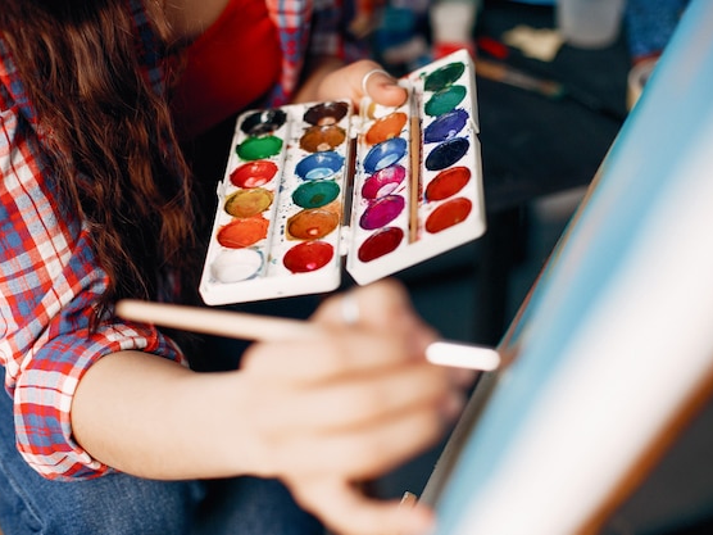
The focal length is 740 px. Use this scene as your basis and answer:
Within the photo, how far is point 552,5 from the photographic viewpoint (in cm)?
102

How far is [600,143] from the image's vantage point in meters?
0.73

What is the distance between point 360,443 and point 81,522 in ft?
1.19

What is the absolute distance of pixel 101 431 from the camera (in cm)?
47

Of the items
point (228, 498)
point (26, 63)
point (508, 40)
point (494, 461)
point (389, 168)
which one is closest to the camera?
point (494, 461)

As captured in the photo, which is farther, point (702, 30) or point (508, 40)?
point (508, 40)

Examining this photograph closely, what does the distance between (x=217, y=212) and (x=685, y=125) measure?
38 cm

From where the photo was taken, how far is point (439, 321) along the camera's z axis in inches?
53.3

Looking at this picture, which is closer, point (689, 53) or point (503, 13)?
point (689, 53)

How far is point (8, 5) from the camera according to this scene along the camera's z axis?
0.44m

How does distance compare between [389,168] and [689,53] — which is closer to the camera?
[689,53]

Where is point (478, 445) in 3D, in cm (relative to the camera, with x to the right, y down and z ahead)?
(5, 7, 29)

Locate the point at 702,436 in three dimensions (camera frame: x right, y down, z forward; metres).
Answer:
(0.53, 0.26, 1.13)

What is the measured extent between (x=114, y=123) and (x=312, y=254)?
17cm

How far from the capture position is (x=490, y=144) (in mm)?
808

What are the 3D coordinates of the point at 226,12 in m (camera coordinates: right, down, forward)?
(-0.12, -0.23, 0.67)

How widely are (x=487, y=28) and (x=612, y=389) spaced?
0.86 meters

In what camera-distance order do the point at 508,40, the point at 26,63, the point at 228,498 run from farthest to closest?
the point at 508,40 > the point at 228,498 > the point at 26,63

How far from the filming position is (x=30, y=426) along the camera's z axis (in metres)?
0.50

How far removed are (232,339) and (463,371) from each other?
37cm

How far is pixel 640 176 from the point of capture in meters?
0.24

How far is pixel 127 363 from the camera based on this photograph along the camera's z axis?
18.9 inches
